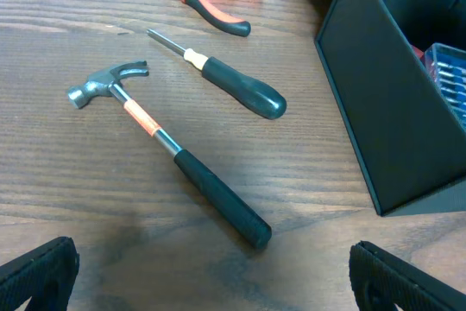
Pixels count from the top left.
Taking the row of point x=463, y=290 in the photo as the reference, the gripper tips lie above it.
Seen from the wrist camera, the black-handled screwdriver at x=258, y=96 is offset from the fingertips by 1.3 in to the right.
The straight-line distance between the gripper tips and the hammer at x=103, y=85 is 6.8 in.
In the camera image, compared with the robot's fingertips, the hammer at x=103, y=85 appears higher.
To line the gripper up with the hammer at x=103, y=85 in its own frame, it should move 3.4 in to the left and 1.0 in up.
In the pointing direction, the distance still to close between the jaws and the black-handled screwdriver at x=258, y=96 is 5.7 in.
